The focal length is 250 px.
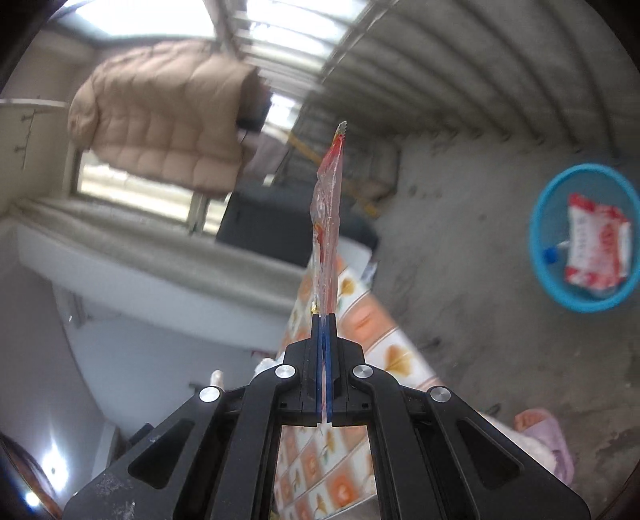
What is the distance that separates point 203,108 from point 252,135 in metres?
0.348

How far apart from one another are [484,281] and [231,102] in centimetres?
87.2

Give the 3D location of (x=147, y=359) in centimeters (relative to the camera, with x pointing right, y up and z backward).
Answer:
(-185.9, -99.7, -192.6)

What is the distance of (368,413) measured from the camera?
6.6cm

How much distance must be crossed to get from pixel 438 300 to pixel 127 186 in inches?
93.39

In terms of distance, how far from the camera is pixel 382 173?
1.244 metres

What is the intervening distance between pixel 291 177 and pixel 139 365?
2.439 metres

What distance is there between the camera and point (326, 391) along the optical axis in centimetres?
7.6

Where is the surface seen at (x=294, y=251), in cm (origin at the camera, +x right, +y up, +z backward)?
(-14.6, 5.4, -110.4)

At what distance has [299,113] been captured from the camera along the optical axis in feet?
4.560

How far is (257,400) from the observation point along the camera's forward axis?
0.064 meters

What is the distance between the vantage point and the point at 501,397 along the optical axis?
0.452 m

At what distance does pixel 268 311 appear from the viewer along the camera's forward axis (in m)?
1.104

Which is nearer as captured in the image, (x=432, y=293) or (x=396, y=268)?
(x=432, y=293)

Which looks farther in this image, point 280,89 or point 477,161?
point 280,89

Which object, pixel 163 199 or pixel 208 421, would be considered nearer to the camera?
pixel 208 421

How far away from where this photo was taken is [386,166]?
1257 millimetres
